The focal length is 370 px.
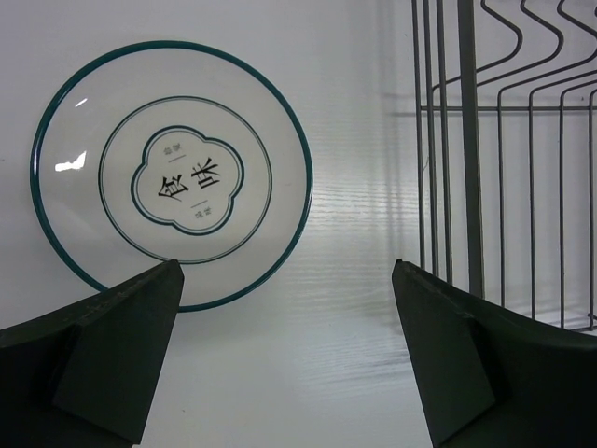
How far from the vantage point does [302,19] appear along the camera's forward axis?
26.8 cm

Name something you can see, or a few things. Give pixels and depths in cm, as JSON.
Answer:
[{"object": "plate", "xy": [173, 173], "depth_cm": 25.3}, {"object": "rack", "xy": [504, 140], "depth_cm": 30.8}]

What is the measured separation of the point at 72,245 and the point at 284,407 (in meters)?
0.19

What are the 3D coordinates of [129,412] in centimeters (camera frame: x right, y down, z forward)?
(-5.0, 5.4, 10.5)

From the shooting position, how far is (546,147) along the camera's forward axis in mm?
318

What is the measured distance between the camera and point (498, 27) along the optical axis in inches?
11.87

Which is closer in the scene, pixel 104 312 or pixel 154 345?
pixel 104 312

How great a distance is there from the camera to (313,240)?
0.915ft

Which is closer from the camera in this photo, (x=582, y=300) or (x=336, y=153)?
(x=336, y=153)

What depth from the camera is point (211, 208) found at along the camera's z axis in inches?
10.20

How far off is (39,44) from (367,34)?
0.742 ft

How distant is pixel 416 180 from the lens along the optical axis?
0.966ft

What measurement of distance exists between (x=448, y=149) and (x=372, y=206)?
8.0 centimetres

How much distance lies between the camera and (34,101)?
0.23 meters

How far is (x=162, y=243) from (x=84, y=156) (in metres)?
0.08

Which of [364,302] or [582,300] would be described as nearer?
[364,302]

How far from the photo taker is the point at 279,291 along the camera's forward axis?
0.28 m

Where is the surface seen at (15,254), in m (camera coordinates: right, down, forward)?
(-0.187, 0.019, 0.236)
